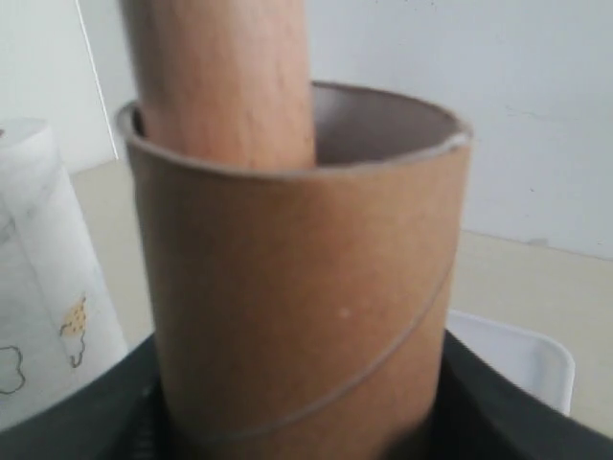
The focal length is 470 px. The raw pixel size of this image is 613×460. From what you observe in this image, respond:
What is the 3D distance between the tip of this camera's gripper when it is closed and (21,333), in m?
0.113

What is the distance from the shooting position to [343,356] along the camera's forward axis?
0.218ft

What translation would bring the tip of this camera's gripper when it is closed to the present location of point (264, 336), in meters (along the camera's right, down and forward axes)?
(-0.005, -0.015, -0.056)

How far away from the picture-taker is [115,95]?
913 mm

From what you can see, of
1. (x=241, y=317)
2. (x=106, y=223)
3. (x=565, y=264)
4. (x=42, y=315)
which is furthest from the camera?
(x=106, y=223)

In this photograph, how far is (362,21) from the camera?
1.836 feet

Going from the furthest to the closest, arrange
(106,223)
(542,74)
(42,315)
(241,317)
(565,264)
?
(106,223) → (565,264) → (542,74) → (42,315) → (241,317)

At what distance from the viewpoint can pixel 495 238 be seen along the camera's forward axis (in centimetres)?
57.6

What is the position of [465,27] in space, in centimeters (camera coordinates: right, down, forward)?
(16.7, -19.1, 49.7)

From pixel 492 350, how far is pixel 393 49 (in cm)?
34.5

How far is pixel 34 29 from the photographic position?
0.796 m

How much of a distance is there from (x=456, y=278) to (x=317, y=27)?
1.145 feet

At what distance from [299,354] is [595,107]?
0.497 meters

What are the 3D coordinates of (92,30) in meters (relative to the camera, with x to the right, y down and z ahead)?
(-0.388, -0.329, 0.870)

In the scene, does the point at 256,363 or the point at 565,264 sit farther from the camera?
the point at 565,264

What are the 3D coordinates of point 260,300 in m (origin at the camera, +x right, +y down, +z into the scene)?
(-0.006, 0.012, 0.062)

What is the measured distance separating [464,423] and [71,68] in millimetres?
958

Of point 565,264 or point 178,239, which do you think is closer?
point 178,239

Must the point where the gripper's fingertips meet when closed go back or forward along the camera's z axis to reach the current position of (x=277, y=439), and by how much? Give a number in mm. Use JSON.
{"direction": "back", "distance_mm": 51}

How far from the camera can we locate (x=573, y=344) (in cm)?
40.2

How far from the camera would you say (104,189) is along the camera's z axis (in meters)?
0.847

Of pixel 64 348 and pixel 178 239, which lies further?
pixel 64 348

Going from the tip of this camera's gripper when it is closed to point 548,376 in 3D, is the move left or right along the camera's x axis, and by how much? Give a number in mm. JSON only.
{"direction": "right", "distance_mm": 187}

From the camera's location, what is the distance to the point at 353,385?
69 millimetres

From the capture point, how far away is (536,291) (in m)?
0.472

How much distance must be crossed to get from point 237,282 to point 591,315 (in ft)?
1.531

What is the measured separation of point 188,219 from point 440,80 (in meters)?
0.523
